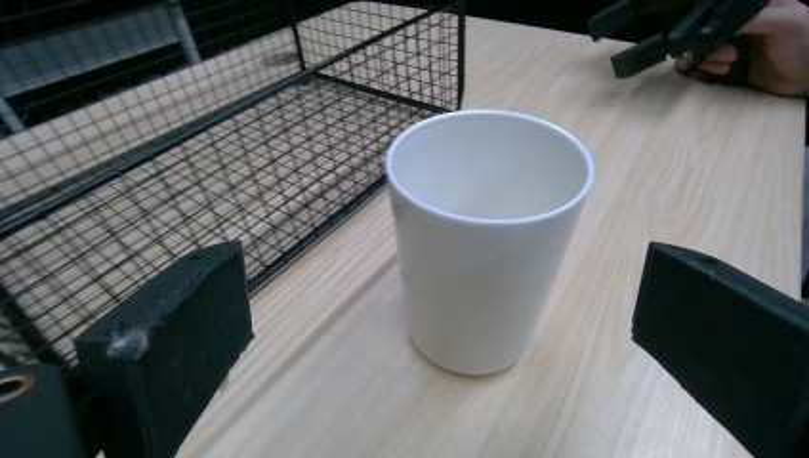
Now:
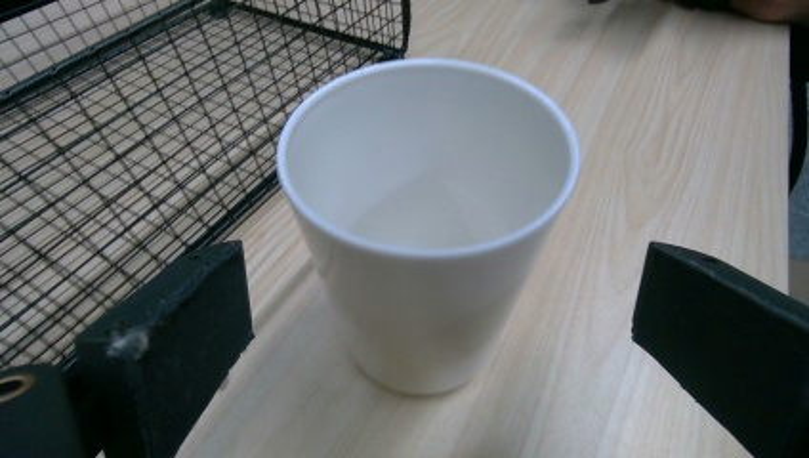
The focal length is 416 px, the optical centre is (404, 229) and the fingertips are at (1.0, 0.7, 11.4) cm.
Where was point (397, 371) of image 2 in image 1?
[451, 351]
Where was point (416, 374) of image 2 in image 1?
[467, 355]
